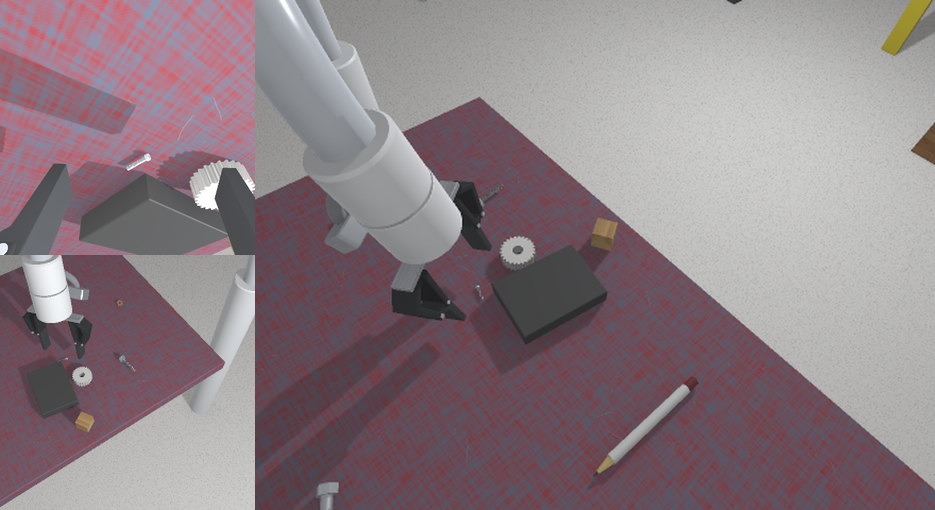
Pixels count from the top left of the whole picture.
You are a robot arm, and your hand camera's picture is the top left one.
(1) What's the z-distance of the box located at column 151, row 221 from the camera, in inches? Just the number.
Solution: 6.0
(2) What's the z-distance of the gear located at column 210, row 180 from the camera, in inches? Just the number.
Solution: 5.3
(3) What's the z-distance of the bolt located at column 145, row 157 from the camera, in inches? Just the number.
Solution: 5.1
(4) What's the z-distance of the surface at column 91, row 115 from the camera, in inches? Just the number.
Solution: 4.3
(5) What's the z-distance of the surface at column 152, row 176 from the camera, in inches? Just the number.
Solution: 5.9
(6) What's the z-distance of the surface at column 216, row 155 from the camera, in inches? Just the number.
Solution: 5.4
